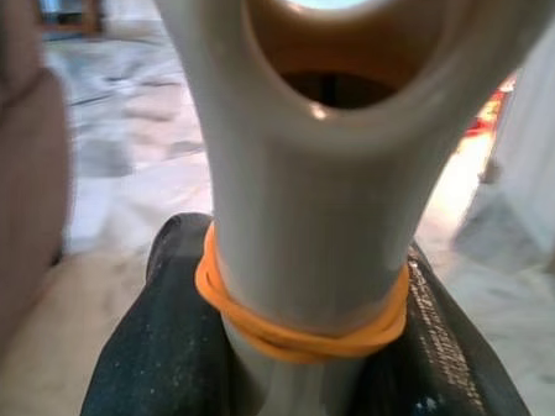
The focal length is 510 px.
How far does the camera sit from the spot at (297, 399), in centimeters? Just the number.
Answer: 6.9
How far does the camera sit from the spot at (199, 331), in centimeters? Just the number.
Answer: 6.5
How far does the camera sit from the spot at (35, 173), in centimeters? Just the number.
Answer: 84.6
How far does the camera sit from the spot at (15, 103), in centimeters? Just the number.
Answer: 81.5
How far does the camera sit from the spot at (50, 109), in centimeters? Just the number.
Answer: 90.8
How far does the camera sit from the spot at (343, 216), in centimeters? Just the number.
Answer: 6.9
